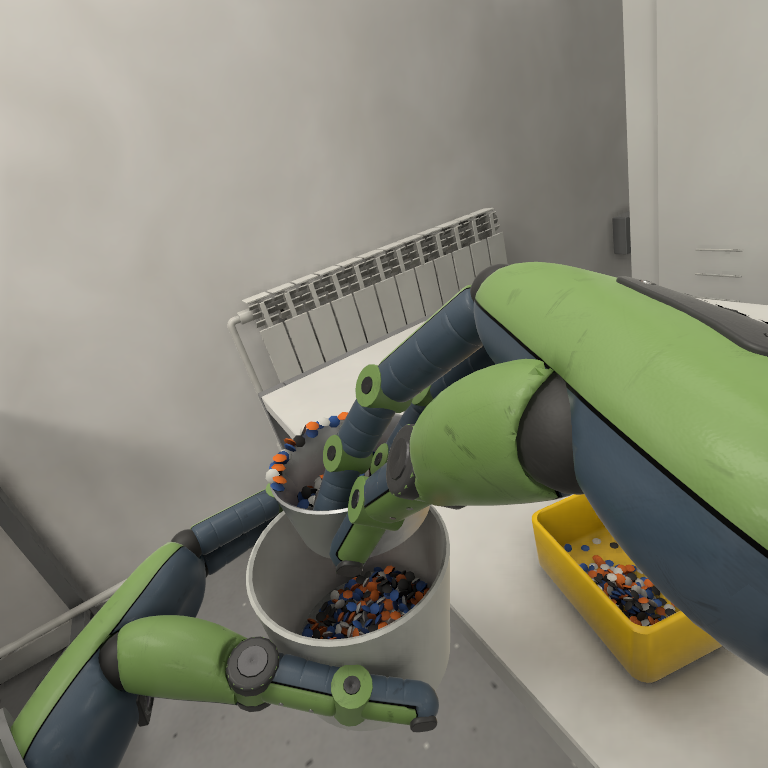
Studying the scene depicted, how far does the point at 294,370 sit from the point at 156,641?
1.27 metres

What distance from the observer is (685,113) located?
702 millimetres

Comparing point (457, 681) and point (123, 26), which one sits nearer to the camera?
point (457, 681)

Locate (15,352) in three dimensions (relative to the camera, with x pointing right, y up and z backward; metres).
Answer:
(-0.947, 0.081, -1.185)

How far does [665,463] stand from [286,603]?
24.7 centimetres

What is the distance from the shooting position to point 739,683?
0.851 ft

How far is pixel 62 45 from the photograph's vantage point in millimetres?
1076

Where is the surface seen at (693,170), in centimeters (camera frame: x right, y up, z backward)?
(48.7, 33.6, -72.6)

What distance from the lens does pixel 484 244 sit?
1658mm

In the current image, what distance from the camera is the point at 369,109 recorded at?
1.46m

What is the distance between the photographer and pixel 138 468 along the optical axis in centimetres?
140.6

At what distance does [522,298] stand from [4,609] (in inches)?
70.76

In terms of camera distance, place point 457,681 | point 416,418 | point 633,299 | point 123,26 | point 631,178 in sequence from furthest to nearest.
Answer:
point 123,26, point 457,681, point 631,178, point 416,418, point 633,299

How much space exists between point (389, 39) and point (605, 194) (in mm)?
1181

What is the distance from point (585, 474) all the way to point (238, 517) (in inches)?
8.86

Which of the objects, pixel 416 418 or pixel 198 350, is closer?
pixel 416 418

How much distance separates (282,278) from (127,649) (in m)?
1.37

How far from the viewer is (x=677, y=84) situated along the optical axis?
0.69 m

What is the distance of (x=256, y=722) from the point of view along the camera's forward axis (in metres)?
1.07

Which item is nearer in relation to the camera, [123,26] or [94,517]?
[123,26]

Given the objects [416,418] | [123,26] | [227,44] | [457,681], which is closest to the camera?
[416,418]

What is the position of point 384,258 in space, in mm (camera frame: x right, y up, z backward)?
(2, 414, -1522)

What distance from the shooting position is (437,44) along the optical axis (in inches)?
59.38
